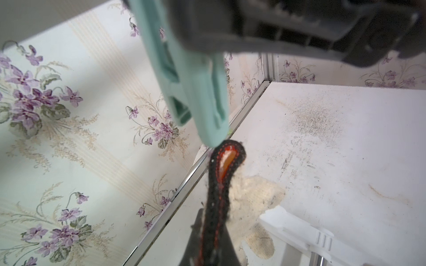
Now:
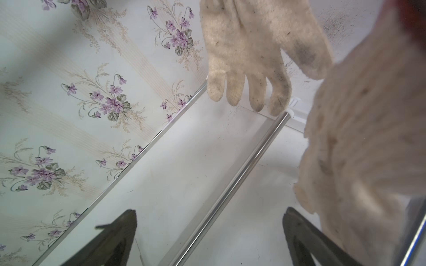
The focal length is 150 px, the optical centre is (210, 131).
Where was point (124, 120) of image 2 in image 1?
[79, 252]
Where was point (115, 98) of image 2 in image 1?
[68, 225]
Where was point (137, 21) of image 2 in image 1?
[111, 124]
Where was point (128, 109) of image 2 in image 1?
[87, 234]
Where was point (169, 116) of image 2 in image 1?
[148, 223]
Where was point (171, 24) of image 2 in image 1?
[154, 119]
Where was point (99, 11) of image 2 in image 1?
[57, 122]
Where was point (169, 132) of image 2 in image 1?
[149, 256]
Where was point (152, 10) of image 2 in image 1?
[131, 109]
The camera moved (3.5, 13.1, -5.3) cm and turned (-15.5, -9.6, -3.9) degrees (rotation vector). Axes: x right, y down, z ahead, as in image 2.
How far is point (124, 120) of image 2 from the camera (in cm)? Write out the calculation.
Same point in image 1: (79, 252)
Lens distortion: small, but non-square pixels can throw off triangulation
Depth: about 39.2 cm
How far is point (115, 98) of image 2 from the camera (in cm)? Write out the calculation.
Same point in image 1: (68, 225)
Lens distortion: small, but non-square pixels can throw off triangulation
Depth: about 36.1 cm
